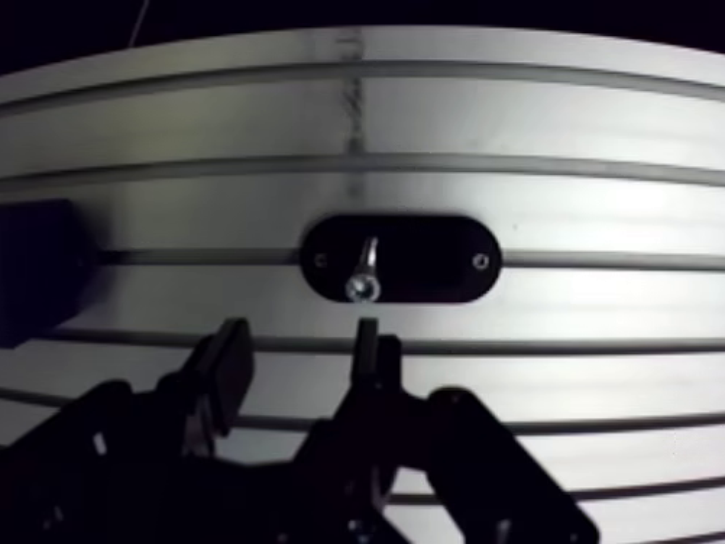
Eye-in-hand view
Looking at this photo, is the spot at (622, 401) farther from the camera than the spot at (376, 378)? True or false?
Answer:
True
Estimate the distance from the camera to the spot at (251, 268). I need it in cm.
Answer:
30.4 centimeters from the camera.
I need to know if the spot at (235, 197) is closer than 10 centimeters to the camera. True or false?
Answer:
False
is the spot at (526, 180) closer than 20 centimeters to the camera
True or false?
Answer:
False
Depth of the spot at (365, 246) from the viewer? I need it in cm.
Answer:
I'd say 27.8 centimeters.
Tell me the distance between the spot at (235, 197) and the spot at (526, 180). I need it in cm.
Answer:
It comes to 15.6 centimeters.
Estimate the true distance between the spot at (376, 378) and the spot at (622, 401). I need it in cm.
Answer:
The distance is about 22.1 centimeters.
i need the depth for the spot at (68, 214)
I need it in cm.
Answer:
Depth: 30.5 centimeters.
